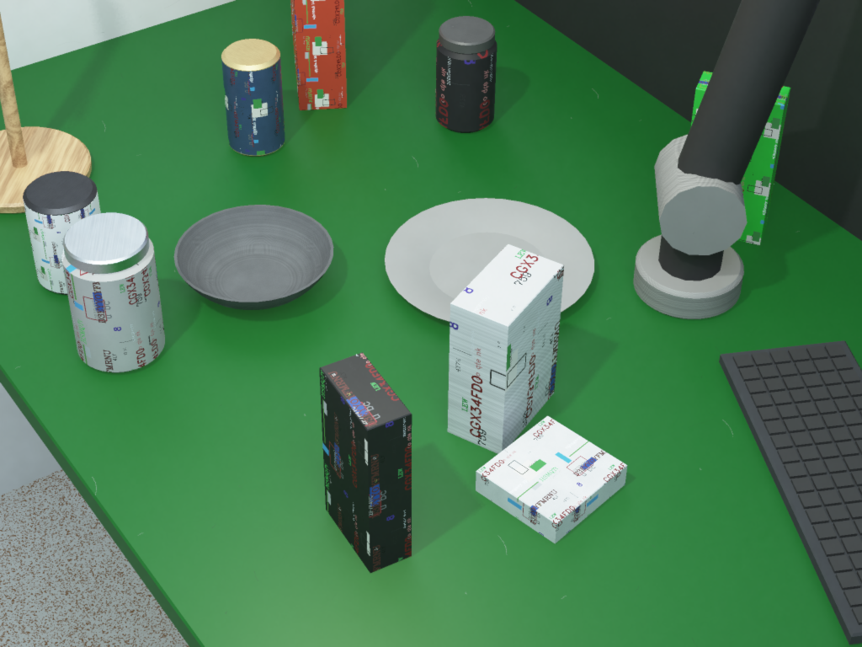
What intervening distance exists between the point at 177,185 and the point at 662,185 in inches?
22.24

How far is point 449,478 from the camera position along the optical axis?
4.935ft

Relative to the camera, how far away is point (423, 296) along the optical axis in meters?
1.69

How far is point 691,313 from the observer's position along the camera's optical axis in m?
1.67

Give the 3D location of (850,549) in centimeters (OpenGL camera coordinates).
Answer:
(36.4, -19.6, -142.0)

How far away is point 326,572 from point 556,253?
496mm

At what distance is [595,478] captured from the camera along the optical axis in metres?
1.47

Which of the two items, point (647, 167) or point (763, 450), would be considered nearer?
point (763, 450)

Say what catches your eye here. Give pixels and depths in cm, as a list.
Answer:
- box [503, 348]: 144.4 cm

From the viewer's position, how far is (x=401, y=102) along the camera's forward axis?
1989mm

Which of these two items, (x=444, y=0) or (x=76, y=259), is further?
(x=444, y=0)

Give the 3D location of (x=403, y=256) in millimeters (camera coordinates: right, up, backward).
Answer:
(-29, 71, -1737)

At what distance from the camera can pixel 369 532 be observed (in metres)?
1.38

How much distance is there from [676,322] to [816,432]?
21.0 centimetres

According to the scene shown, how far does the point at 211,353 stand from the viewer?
5.361ft

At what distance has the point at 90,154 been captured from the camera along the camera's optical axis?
189.8cm

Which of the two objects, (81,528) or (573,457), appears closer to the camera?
(573,457)

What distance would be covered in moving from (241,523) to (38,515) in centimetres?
102.0
